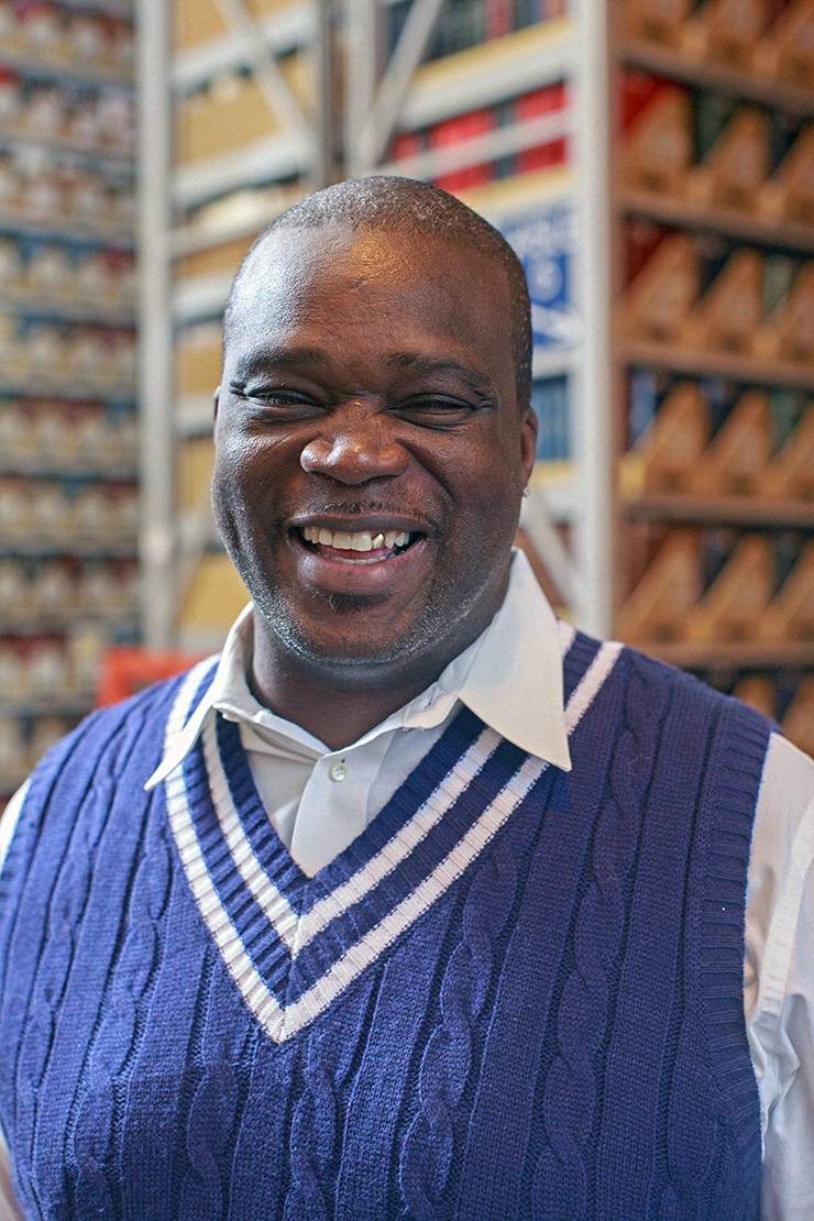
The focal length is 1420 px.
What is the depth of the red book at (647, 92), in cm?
311.1
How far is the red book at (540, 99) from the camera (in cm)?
316.6
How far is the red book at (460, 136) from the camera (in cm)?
335.2
